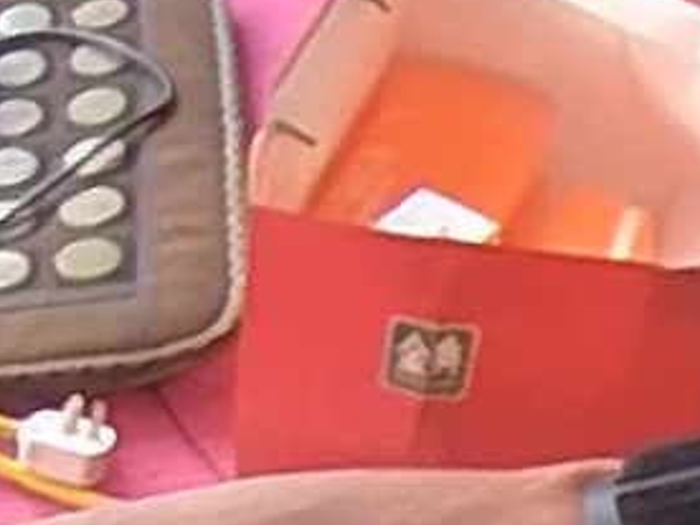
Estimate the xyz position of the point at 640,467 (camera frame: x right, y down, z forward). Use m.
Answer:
(0.058, 0.042, 0.367)

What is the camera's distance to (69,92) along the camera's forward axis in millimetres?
1140

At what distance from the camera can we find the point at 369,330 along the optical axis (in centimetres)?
79.2

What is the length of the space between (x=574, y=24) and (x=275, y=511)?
636 millimetres

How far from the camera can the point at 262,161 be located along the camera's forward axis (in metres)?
0.856

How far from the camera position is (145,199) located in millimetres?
1038

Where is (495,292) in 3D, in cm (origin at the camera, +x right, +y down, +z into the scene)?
(6.2, 1.3, 78.3)

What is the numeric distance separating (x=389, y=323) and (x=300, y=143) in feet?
0.370

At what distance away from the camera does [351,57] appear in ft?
3.116

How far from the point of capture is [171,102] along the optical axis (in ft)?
3.664

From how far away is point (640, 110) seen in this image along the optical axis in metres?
0.974

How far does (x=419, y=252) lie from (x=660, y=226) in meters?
0.263

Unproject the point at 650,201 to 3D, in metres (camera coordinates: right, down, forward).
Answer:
(0.161, -0.033, 0.991)

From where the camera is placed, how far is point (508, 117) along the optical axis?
97.8 centimetres

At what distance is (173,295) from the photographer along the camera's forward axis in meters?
0.967
